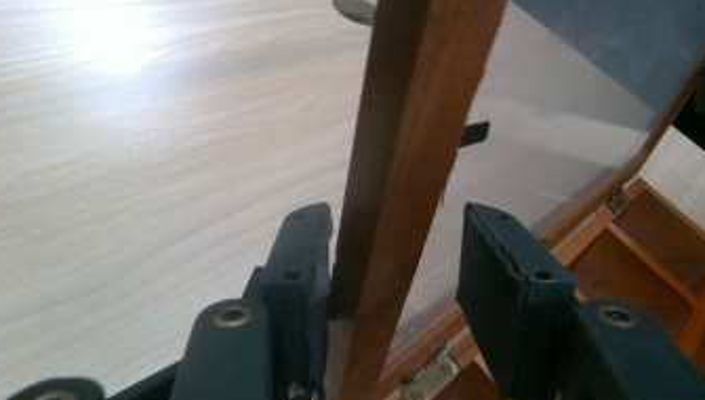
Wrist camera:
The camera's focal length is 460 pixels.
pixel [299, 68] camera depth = 33 cm
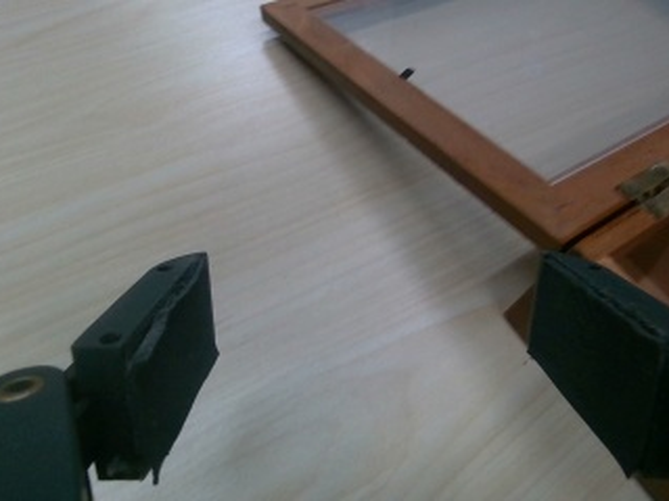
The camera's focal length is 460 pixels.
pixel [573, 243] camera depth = 14 cm
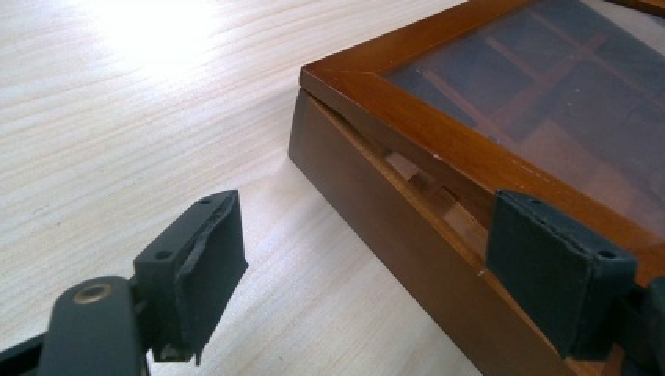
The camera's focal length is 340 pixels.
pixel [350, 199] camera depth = 17 cm
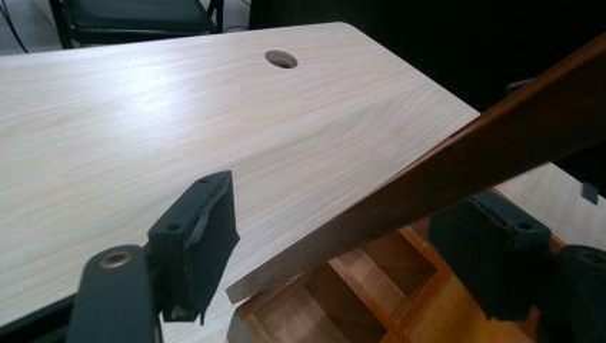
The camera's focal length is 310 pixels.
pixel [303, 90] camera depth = 41 cm
